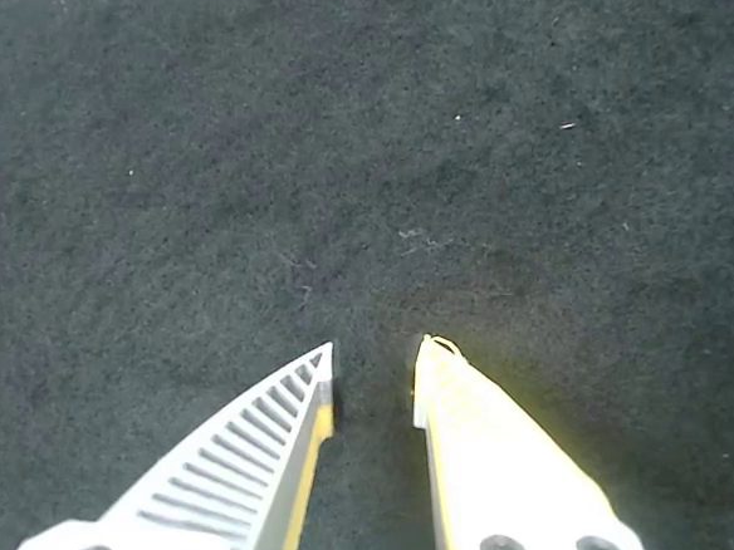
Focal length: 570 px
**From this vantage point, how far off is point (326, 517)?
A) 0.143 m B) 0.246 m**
A)

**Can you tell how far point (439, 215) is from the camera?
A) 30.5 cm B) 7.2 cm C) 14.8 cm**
C)

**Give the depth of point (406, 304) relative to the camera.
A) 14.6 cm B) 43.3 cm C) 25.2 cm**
A)

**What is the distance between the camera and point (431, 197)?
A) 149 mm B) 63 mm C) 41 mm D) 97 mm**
A)

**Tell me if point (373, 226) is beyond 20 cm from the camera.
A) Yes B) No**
B)

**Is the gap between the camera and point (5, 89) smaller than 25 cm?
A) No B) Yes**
B)

